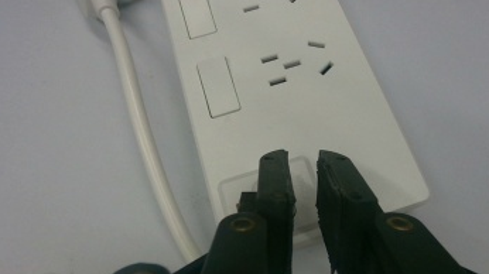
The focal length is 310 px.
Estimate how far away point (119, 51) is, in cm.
14.5
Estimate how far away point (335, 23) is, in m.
0.145
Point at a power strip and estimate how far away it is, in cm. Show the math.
Position in the image: (283, 91)
Endpoints: (193, 124), (375, 79)
Apparent size = √((375 - 193)² + (124 - 79)²) = 187 px
True size ≈ 8.2 cm
Distance from the camera = focal length × true size / apparent size = 310 × 8.2 / 187 = 13.6 cm
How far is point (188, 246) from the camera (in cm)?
12.7
